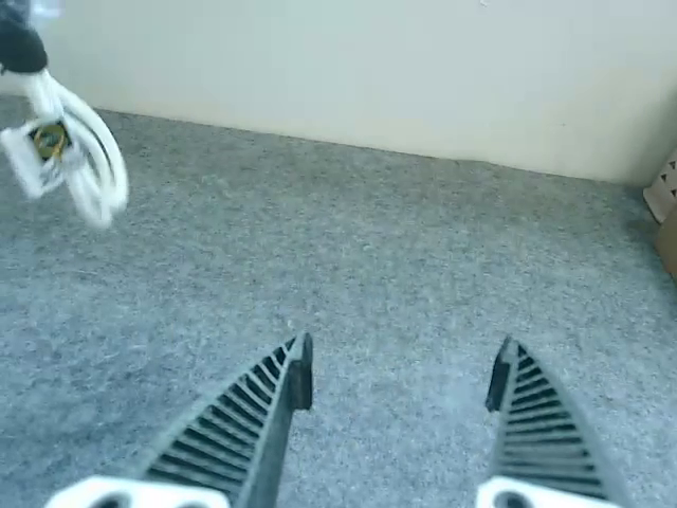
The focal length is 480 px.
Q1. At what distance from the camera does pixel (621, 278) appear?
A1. 43.6 centimeters.

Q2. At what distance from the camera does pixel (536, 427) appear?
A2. 9.3 centimeters.

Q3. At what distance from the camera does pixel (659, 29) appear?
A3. 44.3 centimeters.

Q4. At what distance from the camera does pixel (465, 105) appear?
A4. 50.8 centimeters.

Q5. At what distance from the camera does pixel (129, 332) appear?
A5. 32.8 centimeters.

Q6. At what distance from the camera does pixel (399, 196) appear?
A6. 48.3 centimeters.

